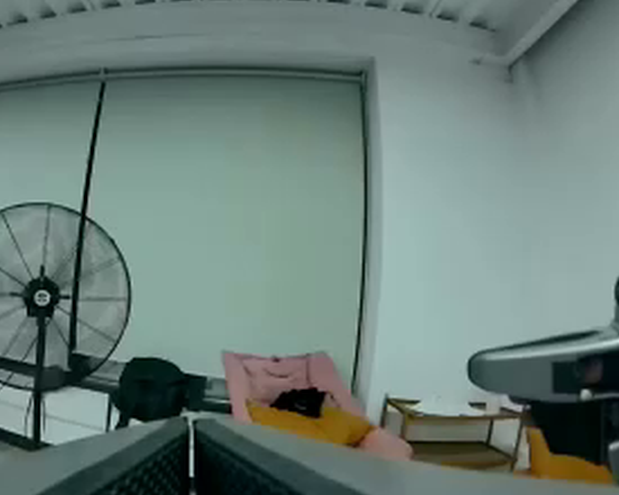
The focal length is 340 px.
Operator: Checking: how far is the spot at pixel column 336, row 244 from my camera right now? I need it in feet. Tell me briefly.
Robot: Approximately 6.9 feet.
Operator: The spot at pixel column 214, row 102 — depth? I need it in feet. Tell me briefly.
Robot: Roughly 6.9 feet from the viewpoint.
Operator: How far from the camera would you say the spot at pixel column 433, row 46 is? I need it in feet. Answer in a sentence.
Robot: It's 6.9 feet away.
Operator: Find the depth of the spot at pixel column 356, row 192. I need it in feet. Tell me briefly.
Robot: Approximately 7.1 feet.
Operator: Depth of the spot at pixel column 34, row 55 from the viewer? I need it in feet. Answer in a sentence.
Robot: Its depth is about 5.4 feet.
